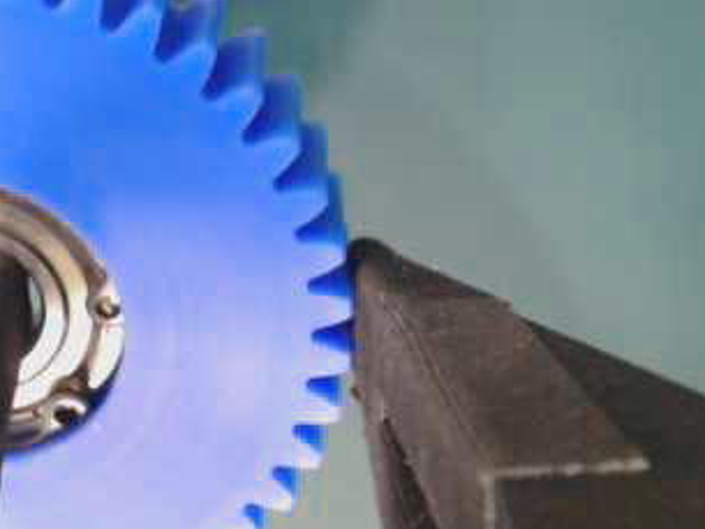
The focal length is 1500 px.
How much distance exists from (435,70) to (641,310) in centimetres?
5.5

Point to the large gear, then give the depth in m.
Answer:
(195, 269), 0.157 m

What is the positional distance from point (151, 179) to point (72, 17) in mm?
19

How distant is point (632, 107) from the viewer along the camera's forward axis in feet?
0.79

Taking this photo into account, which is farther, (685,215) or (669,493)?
(685,215)

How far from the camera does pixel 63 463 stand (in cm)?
16.7

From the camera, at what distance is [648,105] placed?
0.24m

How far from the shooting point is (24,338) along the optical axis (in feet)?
0.49

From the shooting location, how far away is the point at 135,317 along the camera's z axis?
15.9cm

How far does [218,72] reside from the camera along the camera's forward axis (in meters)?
0.15

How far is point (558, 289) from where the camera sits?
25.2 centimetres

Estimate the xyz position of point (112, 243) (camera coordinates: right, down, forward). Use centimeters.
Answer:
(-2.5, -0.2, 15.6)

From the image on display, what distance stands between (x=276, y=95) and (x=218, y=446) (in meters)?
0.04

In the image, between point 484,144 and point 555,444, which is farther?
point 484,144

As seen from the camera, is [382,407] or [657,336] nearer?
[382,407]

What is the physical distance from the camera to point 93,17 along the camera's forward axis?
0.14 meters

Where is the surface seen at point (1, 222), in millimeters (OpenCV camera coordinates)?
(-37, -4, 157)

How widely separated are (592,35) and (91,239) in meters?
0.11
